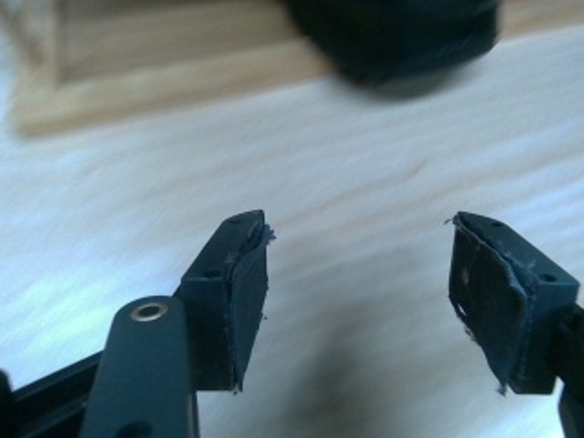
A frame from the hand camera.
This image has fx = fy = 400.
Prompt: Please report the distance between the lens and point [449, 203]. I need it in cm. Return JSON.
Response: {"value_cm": 16.2}

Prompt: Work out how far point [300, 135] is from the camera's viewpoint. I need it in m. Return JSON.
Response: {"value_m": 0.183}

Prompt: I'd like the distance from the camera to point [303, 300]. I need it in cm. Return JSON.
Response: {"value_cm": 14.2}

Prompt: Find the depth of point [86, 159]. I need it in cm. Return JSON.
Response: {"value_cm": 17.8}

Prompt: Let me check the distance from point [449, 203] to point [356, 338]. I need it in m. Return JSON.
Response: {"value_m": 0.070}

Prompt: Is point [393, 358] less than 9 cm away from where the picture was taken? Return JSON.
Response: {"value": false}

